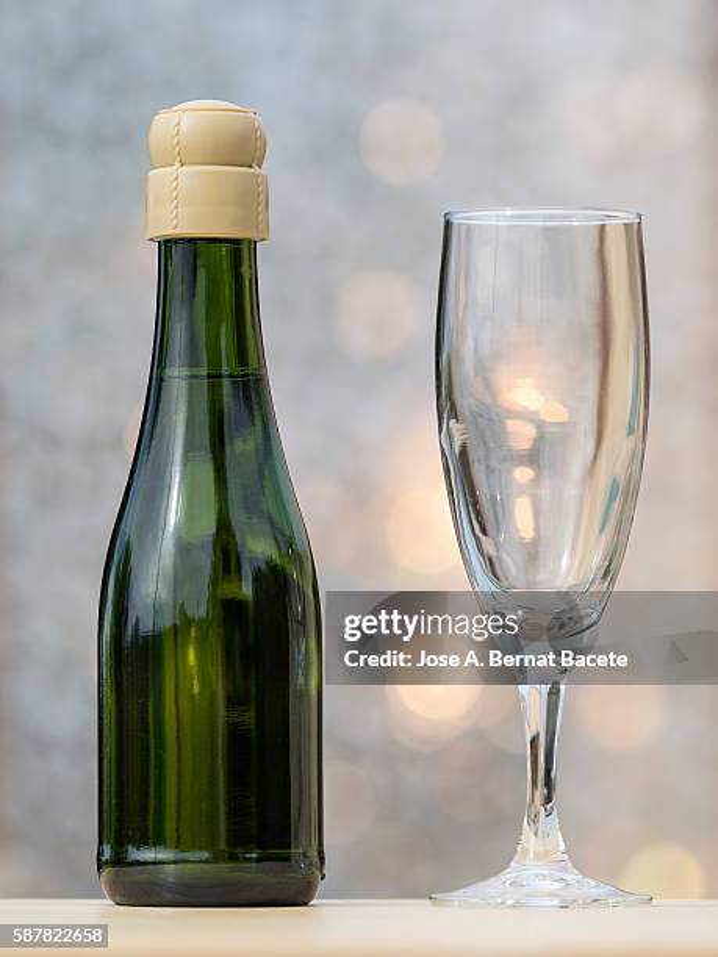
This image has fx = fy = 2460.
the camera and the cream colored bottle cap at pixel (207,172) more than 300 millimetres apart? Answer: yes
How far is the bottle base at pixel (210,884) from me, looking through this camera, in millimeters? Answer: The depth is 632 millimetres.
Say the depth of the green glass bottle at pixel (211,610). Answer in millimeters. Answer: Close to 646 millimetres.
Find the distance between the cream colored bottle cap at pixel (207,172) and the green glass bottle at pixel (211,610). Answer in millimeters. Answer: Around 115 millimetres, point to point.
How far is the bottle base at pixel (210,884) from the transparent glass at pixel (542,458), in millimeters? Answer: Best guess: 139 millimetres.
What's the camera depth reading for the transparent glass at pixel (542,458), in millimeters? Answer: About 614 millimetres from the camera.
